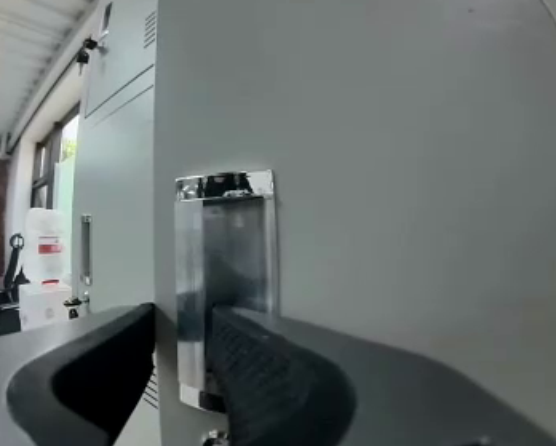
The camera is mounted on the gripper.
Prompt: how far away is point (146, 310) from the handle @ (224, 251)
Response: 44 mm.

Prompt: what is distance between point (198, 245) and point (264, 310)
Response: 41 mm.

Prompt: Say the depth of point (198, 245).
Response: 104 mm.

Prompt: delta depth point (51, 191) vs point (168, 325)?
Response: 1764 mm.

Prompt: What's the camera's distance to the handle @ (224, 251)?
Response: 105 mm.

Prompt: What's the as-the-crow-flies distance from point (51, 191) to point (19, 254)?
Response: 877 mm.

